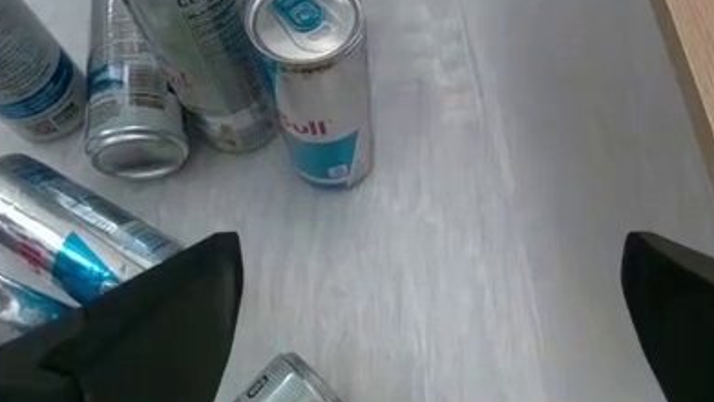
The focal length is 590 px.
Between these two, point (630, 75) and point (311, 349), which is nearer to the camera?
point (311, 349)

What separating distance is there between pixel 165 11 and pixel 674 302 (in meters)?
0.228

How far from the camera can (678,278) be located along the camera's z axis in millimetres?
90

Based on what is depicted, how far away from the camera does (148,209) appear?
0.367m

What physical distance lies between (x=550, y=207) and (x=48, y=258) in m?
0.280

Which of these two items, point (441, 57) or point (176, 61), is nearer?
point (176, 61)

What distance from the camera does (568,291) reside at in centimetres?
33.6

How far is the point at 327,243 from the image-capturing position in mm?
353

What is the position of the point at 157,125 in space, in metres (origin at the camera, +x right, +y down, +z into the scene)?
(-0.111, -0.043, 0.334)

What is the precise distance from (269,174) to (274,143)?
0.022 m

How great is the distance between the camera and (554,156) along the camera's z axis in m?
0.368

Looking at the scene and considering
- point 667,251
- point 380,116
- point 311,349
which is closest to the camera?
point 667,251

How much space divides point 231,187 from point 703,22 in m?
0.267

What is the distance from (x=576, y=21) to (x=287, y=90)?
0.247 m

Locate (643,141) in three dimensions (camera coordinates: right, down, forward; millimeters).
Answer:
(184, -38, 369)

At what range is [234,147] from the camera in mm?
370

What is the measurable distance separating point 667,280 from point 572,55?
33.7 centimetres

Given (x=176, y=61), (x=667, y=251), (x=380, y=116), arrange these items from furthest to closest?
(x=380, y=116), (x=176, y=61), (x=667, y=251)

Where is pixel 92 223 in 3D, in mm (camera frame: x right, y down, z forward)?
(-137, 11, 314)

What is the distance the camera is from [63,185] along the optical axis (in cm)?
33.0

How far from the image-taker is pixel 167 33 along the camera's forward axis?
10.41 inches

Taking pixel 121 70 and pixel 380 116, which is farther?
pixel 380 116

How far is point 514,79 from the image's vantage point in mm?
390
